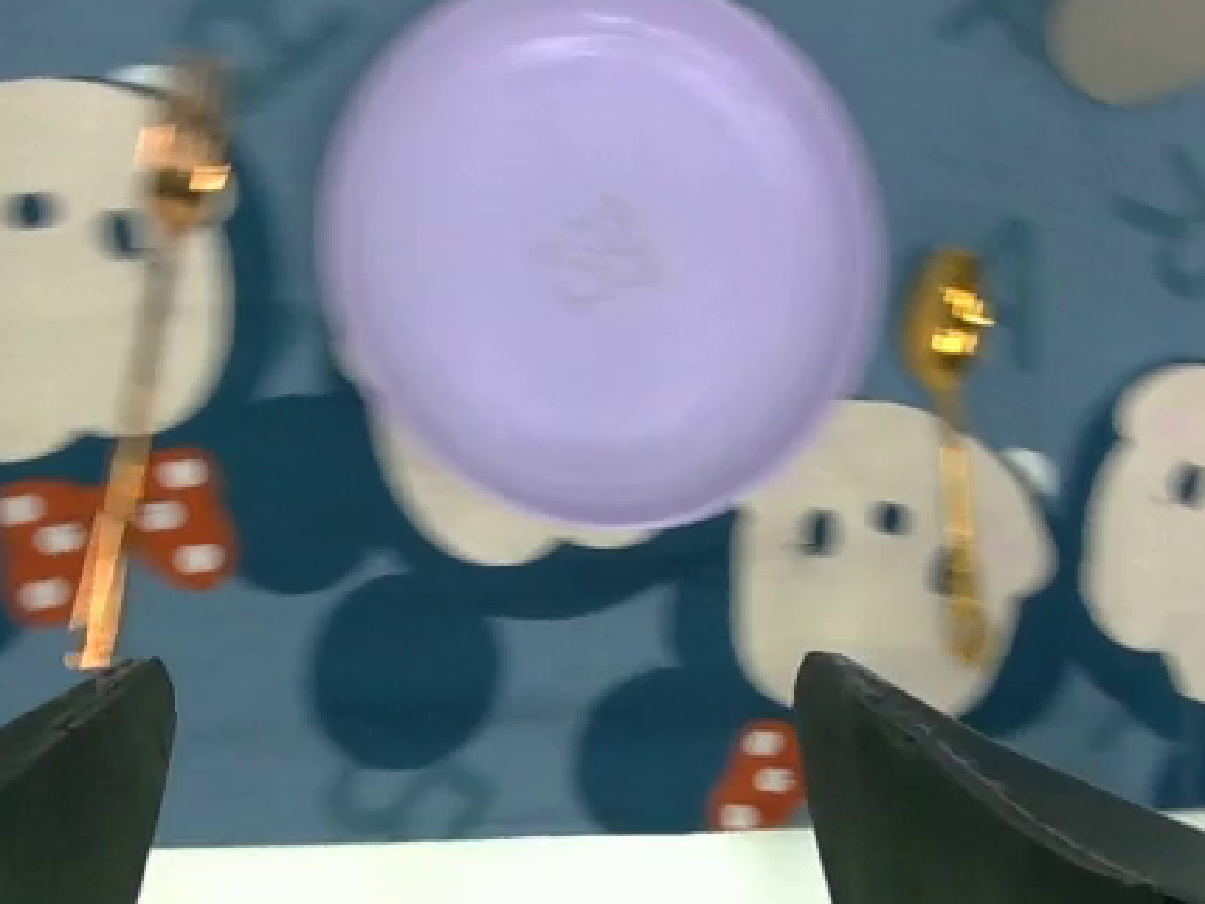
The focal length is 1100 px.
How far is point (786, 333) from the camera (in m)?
0.414
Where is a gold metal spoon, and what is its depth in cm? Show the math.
Location: (950, 319)
Opposite edges: (947, 249), (947, 640)
Span in the image = 640 − 249 = 391 px
Real span ≈ 15.6 cm
Distance from the camera = focal length × real span / span in the image = 1100 × 15.6 / 391 = 43.9 cm
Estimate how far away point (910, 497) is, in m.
0.435
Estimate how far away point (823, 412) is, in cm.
40.1
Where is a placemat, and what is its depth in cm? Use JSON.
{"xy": [406, 657], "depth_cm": 39.9}
